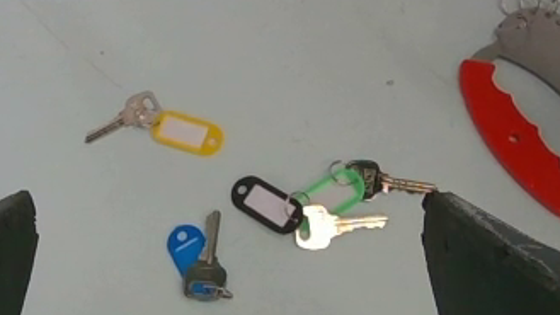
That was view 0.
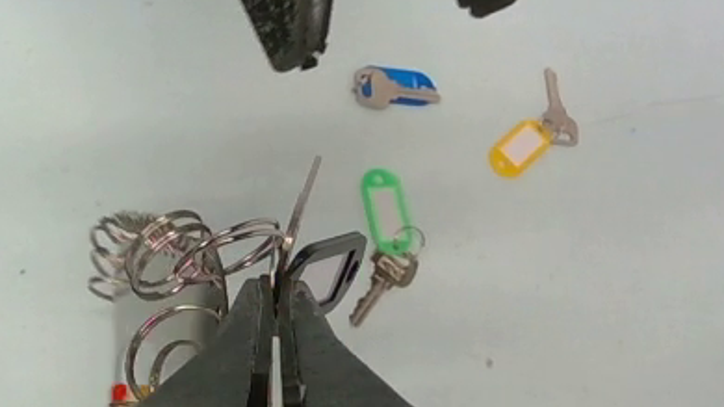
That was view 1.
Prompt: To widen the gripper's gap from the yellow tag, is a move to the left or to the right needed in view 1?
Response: left

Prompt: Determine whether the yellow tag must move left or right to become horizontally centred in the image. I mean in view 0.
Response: right

